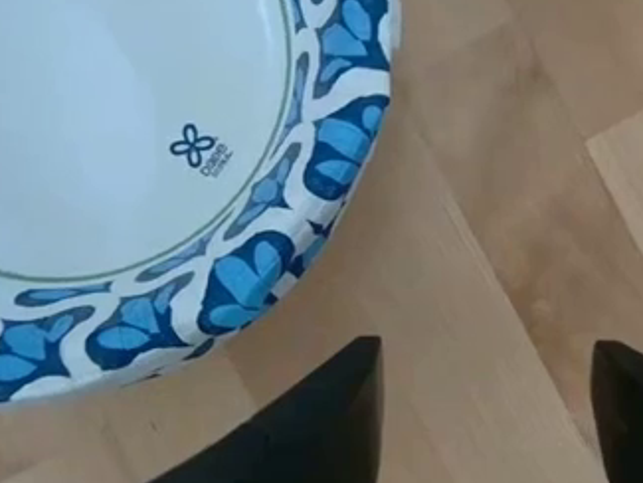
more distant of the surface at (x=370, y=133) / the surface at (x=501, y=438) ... the surface at (x=501, y=438)
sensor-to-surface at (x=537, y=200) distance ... 21 centimetres
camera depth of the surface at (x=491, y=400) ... 21 centimetres
